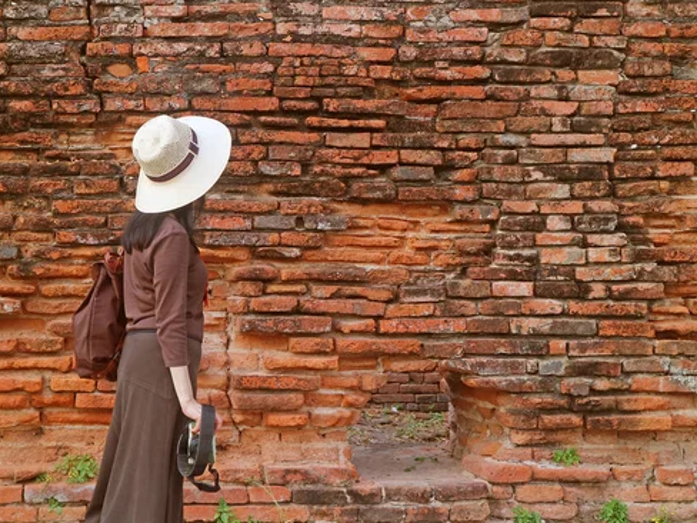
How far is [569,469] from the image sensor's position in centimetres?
370

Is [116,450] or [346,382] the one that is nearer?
[116,450]

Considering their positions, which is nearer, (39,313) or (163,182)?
(163,182)

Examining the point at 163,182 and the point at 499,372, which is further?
the point at 499,372

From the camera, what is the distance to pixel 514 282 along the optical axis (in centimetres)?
380

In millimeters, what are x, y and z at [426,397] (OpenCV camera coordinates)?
(740, 1298, 7048)

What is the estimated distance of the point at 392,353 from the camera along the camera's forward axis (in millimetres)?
3765

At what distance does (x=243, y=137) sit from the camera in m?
3.78

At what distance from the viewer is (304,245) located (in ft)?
12.4

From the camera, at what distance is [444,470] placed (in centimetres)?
397

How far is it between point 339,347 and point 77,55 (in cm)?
203

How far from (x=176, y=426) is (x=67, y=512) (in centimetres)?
132

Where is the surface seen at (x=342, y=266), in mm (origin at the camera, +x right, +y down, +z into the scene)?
(-33, 26, 3795)

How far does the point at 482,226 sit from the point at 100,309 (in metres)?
1.96

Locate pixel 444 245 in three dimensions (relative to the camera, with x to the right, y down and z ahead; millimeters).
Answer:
(502, -86, 3859)

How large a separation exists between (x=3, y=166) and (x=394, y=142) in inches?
79.0

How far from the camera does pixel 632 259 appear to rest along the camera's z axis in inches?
150

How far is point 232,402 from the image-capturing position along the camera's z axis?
3698 mm

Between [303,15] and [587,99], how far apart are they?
155cm

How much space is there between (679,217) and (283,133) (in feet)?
6.94

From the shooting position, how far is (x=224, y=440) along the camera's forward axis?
3702 millimetres
